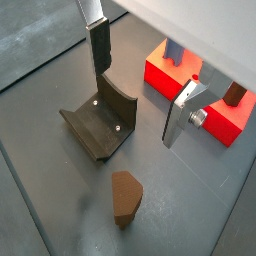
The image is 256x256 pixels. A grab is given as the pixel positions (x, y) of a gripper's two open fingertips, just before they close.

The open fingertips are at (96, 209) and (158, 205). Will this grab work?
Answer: Yes

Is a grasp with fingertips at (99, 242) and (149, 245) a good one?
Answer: No

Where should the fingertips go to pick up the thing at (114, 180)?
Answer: [[104, 199], [149, 203]]

